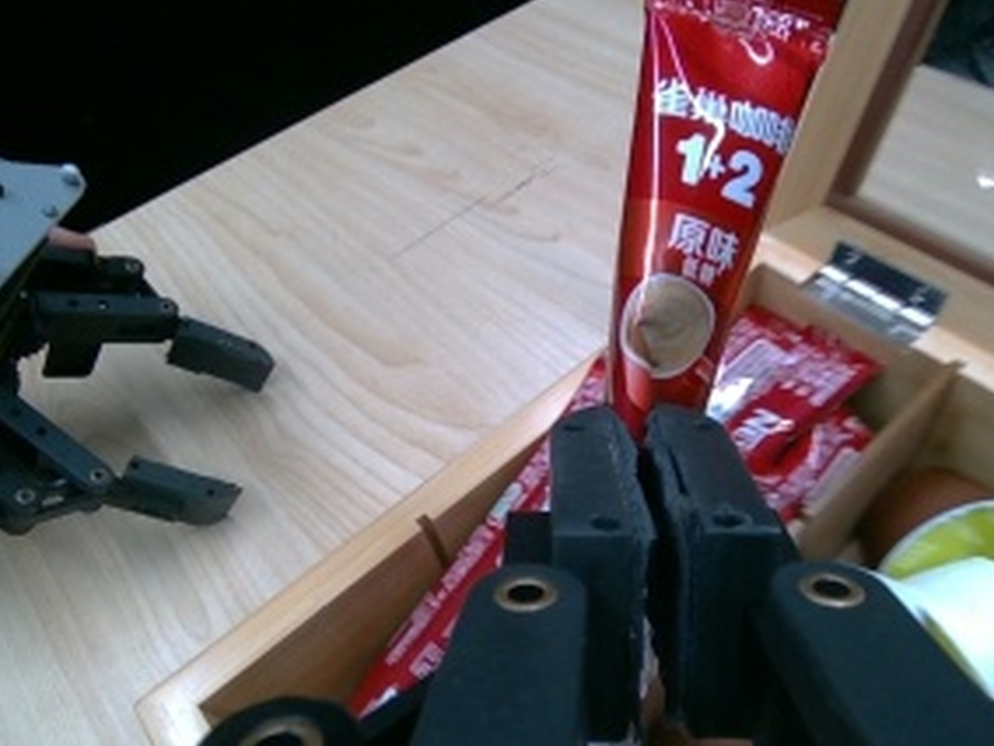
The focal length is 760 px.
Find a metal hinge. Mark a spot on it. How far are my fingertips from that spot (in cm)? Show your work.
Where the fingertips would meet: at (626, 457), depth ≈ 11.2 cm
Metal hinge: at (873, 292), depth ≈ 23.5 cm
Forward = object depth - fingertip depth = 23.5 - 11.2 = 12.3 cm
Right of the fingertips ≈ 8.6 cm
Down from the fingertips ≈ -4.4 cm
Total distance = sqrt(forward^2 + right^2 + down^2) = sqrt(12.3^2 + 8.6^2 + (-4.4)^2) = 15.6 cm
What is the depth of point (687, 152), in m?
0.09
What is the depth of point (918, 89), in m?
0.43
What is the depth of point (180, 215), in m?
0.42
